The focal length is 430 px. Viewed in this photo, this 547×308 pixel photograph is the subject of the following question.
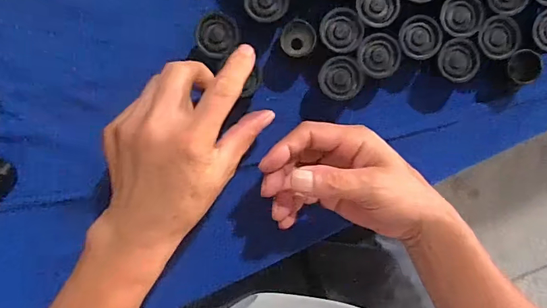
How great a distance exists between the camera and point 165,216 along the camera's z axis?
11.96 inches

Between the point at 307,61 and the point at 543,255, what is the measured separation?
1.049 metres

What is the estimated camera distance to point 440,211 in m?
0.340

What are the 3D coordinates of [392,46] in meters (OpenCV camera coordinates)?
(0.098, -0.088, 0.340)

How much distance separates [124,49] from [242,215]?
0.586ft

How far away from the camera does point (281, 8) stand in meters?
0.344

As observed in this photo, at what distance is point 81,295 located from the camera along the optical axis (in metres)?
0.318

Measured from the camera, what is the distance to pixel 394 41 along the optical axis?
0.340 m

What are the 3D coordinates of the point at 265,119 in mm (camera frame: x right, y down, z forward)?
(-6, -28, 344)

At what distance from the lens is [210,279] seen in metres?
0.395

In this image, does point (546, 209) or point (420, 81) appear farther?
point (546, 209)

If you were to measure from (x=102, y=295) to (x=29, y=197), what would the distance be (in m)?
0.141

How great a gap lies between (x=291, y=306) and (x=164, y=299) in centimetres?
12.3

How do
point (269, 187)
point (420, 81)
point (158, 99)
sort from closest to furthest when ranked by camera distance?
point (158, 99) < point (269, 187) < point (420, 81)

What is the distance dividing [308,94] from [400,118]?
3.41 inches

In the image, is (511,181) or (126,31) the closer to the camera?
(126,31)

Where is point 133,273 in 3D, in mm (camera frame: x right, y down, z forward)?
(-99, 85, 315)

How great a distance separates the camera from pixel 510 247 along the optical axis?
1092 mm

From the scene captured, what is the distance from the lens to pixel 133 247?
1.011 ft

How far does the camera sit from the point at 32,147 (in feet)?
1.275

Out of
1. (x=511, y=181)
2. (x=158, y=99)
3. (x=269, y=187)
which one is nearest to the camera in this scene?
(x=158, y=99)

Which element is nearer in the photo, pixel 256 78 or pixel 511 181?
pixel 256 78

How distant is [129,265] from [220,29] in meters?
0.191
